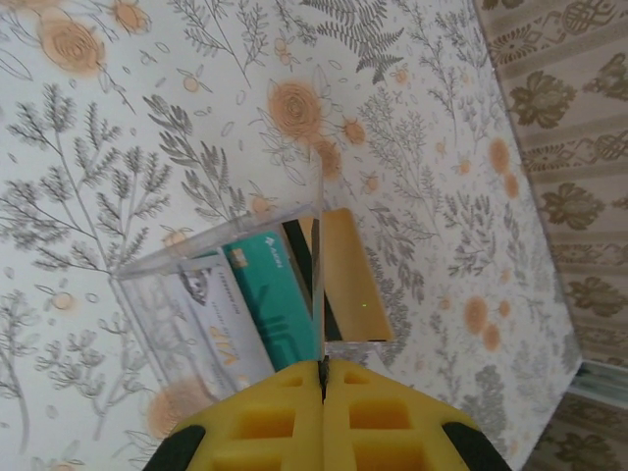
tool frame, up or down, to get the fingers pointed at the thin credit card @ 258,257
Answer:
down
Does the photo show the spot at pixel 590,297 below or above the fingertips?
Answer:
above
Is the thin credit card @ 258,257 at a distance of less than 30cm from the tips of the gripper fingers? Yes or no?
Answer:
yes
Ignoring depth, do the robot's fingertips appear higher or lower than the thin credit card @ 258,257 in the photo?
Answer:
lower
